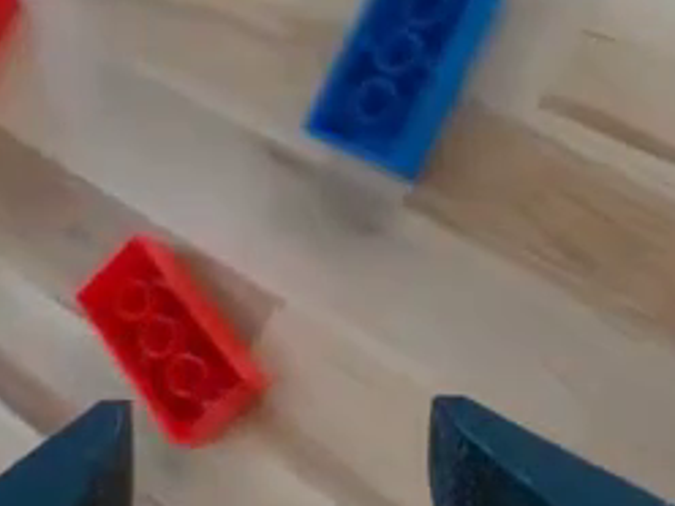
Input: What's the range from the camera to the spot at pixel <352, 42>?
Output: 26.9 cm
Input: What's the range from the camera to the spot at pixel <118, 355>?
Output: 27.6 cm
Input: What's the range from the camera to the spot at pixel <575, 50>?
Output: 27.1 cm
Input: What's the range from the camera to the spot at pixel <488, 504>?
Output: 9.0 cm
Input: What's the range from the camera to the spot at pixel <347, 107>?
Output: 26.8 cm
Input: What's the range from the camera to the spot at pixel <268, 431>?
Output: 27.9 cm
